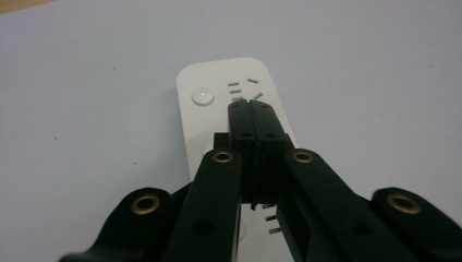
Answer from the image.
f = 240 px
The round button seen at (203, 94) width?
0.5 in.
Estimate the distance between the camera and the power strip.
A: 6.5 in
B: 4.3 in
C: 1.9 in
D: 2.9 in
A
Based on this photo, what's the distance between the round button seen at (203, 94) and the power strip seen at (216, 83)?
0.5 in.
In this picture, how far from the camera is the round button seen at (203, 94)?
A: 3.1 in
B: 6.2 in
B
